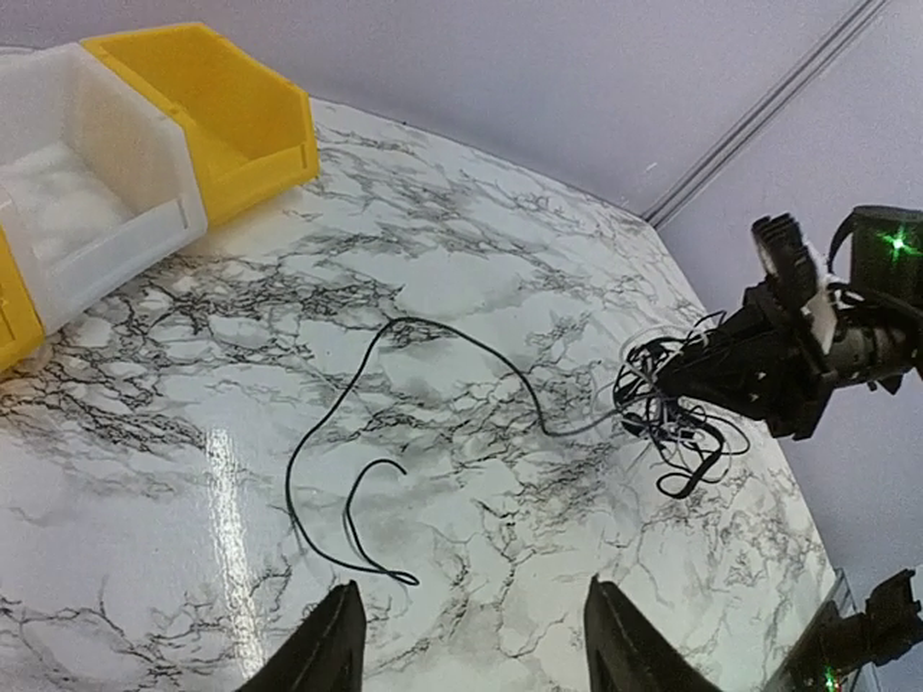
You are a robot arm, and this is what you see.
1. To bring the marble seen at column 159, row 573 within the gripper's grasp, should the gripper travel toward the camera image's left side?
Yes.
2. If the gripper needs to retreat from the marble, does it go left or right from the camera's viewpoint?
Right.
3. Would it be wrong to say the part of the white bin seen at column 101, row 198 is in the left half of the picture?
No.
